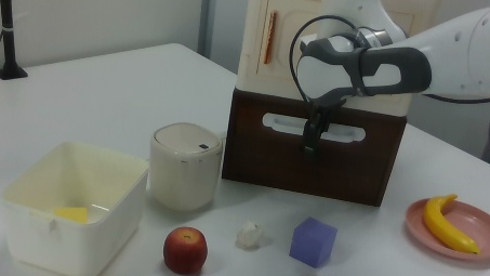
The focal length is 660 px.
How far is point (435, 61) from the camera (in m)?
0.816
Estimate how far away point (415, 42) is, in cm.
83.4
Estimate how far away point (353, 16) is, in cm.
101.9
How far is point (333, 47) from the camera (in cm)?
97.1
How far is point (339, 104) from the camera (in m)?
1.178
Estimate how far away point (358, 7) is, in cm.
100.6
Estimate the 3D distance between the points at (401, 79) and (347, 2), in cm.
22.0
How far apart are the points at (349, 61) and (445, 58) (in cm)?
14.3
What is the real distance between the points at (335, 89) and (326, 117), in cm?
26.0
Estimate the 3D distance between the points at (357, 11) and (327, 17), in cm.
5.3
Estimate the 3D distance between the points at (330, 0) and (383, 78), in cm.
21.8
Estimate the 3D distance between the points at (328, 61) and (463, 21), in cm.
20.3
